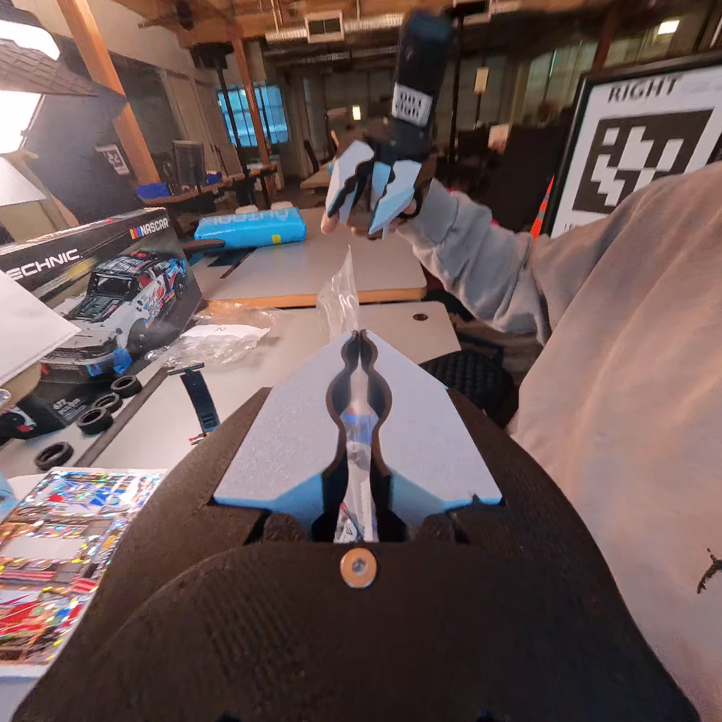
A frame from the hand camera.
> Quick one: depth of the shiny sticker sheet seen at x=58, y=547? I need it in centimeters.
34.6
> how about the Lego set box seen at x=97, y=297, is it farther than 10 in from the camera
Yep
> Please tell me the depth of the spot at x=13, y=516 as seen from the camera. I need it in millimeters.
369
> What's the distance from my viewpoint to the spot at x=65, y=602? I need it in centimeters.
30.5
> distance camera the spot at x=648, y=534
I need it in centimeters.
22.8
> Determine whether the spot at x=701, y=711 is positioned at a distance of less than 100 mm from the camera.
Nope
